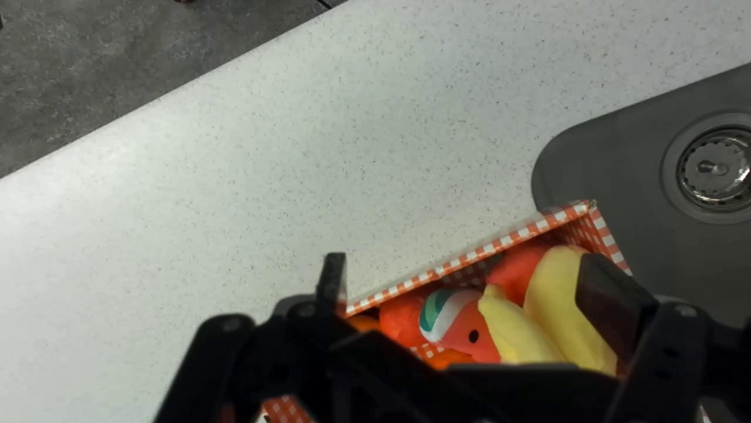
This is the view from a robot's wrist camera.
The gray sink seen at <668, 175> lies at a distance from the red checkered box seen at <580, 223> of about 11 centimetres.
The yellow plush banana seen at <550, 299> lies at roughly 24 centimetres from the camera.
